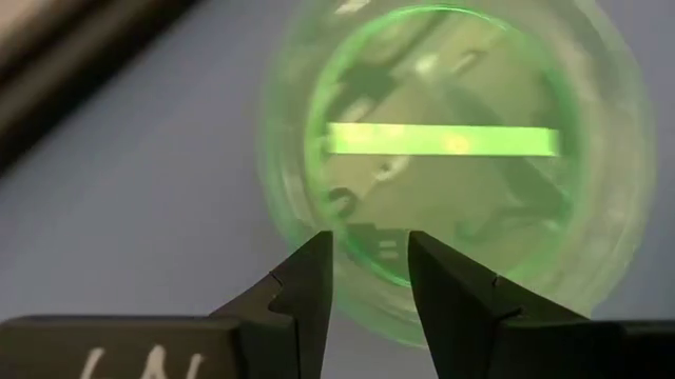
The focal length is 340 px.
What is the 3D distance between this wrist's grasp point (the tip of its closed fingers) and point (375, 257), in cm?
2.5

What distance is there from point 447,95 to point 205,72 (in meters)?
0.097

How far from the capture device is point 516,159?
147mm

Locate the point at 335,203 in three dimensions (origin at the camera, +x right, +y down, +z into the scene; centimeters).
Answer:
(-0.2, 0.4, 13.2)

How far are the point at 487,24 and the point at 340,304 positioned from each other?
13.5cm

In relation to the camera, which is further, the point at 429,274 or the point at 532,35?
the point at 532,35

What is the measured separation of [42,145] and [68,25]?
0.134 feet

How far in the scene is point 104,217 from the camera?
0.384 feet

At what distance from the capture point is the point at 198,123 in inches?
4.92

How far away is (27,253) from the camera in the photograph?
0.112m

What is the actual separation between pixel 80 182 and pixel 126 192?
0.048 ft

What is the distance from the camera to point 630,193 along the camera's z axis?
159 mm

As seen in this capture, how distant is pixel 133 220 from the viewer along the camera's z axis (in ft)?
0.389

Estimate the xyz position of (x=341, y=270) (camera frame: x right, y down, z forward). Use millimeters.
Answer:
(0, 30, 132)

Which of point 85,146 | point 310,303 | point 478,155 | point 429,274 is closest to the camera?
point 310,303

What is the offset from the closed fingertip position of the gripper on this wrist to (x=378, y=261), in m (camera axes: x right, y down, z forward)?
(0.005, 0.008, 0.025)

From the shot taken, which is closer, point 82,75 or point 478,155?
point 82,75

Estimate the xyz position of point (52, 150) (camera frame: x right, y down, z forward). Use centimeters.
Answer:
(-9.8, -1.5, 11.5)

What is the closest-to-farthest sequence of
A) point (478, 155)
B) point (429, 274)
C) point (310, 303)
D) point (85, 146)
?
point (310, 303) → point (429, 274) → point (85, 146) → point (478, 155)

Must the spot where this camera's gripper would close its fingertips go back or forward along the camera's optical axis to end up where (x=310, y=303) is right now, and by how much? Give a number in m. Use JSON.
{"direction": "back", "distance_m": 0.043}

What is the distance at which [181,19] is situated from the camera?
4.96 inches

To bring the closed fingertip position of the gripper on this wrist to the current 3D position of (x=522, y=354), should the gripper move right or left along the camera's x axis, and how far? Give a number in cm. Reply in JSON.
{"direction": "right", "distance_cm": 1.8}

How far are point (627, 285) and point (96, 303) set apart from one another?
0.727 ft

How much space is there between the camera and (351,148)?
0.134m

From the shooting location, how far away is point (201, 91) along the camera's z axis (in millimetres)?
126

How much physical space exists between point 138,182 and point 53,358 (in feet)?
0.316

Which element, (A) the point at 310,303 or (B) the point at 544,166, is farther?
(B) the point at 544,166
